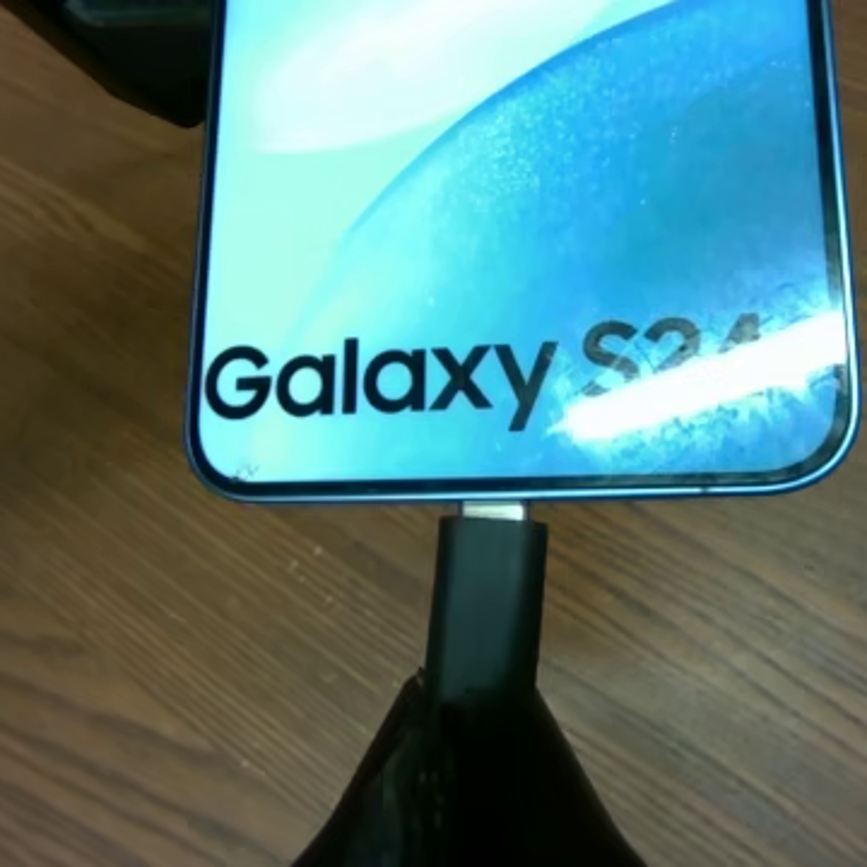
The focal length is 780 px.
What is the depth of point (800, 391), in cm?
8.0
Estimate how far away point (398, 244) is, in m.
0.090
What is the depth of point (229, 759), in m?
0.282
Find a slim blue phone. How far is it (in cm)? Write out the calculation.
Location: (526, 292)
Edges: (201, 250), (848, 250)
Size in the image = 848 - 201 = 647 px
Real size ≈ 7.3 cm
Depth = focal length × real size / size in the image = 780 × 7.3 / 647 = 8.8 cm
